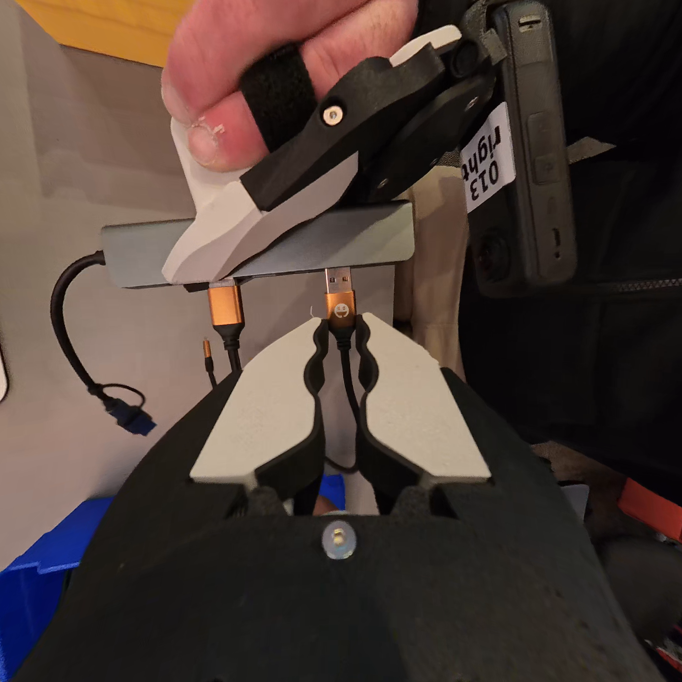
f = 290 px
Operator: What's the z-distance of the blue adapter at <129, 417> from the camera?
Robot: 0.203 meters.
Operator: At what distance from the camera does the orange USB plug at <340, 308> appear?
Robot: 0.139 meters.
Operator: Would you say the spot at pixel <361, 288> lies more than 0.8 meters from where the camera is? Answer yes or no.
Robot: No.
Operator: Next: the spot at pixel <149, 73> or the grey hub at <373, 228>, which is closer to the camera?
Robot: The grey hub at <373, 228>.
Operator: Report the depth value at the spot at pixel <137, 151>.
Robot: 0.277 meters.
